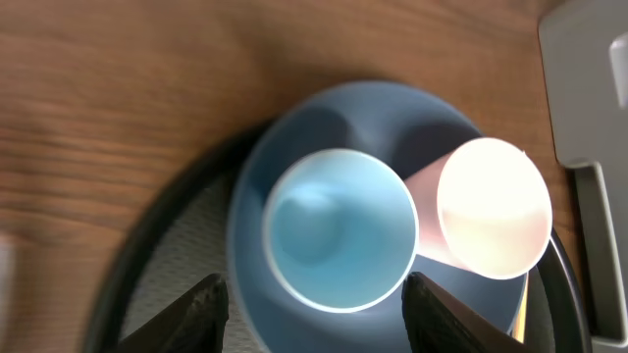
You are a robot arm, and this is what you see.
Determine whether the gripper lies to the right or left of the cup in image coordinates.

Left.

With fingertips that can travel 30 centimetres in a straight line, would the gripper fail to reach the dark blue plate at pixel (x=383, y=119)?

No.

